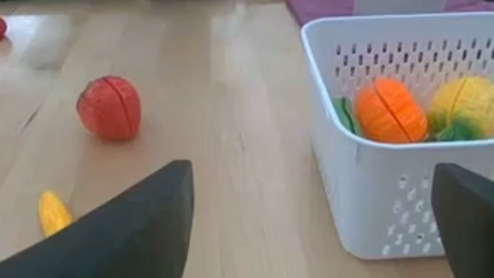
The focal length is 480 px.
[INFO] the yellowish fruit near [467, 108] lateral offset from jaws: right: 11.9 centimetres
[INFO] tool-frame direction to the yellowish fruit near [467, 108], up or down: down
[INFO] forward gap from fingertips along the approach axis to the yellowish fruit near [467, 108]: 20.4 centimetres
